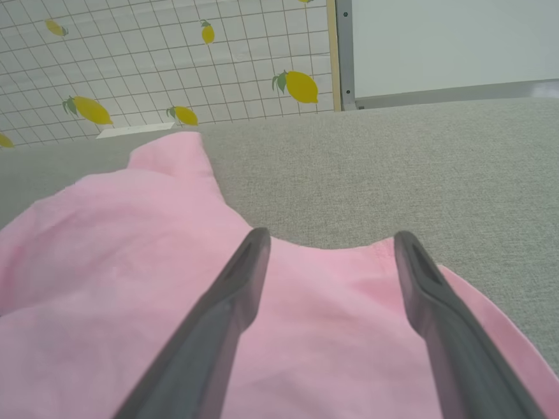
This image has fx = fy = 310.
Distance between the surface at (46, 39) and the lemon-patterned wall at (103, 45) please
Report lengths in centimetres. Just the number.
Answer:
13.4
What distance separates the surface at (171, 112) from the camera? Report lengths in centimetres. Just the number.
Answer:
91.1
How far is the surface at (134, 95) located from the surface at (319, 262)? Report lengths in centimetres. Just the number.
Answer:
87.2
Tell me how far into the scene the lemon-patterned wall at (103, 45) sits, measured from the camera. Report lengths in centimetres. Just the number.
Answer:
80.5
